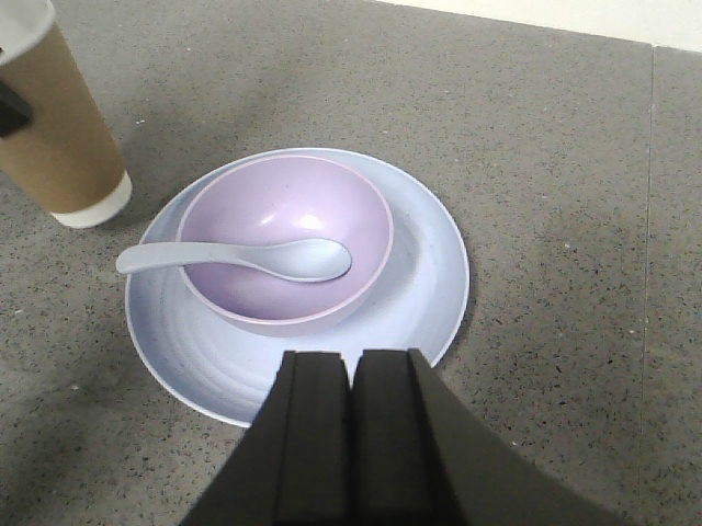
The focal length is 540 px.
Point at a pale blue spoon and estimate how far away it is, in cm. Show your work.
Pixel: (236, 258)
Endpoints: (116, 260), (351, 260)
Apparent size = 351 - 116 = 235 px
Physical size: about 15.0 cm
Depth = focal length * physical size / apparent size = 540 * 15.0 / 235 = 34.5 cm
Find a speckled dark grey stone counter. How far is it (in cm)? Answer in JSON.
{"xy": [548, 132], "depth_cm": 47.9}
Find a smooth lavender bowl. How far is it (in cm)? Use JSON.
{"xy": [275, 209], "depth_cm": 39.1}
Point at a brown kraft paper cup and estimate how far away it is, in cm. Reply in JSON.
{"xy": [55, 132], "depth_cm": 30.7}
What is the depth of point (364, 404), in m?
0.10
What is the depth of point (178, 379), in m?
0.32
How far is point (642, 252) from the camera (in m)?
0.40
